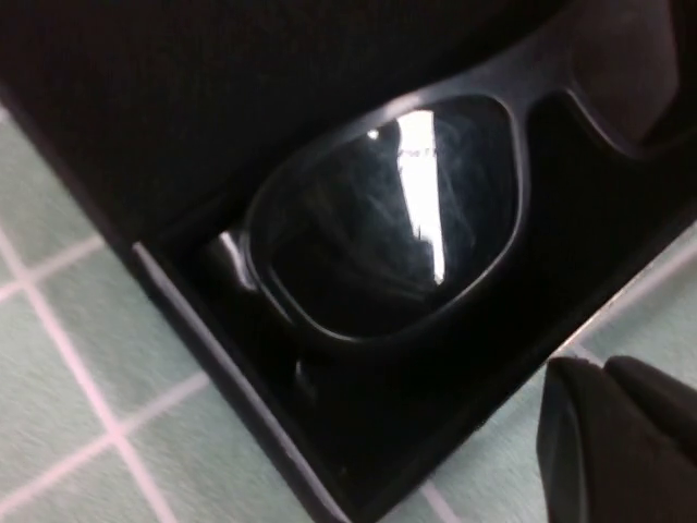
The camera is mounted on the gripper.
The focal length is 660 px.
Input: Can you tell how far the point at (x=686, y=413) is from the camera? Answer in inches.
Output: 3.6 in
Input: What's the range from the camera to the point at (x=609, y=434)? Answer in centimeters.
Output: 8.6 cm
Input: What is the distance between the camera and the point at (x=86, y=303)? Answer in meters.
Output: 0.176 m
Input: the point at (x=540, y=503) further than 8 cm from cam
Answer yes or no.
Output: yes
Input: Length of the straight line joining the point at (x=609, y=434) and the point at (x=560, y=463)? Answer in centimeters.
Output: 1.8 cm
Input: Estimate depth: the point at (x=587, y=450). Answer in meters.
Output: 0.083 m
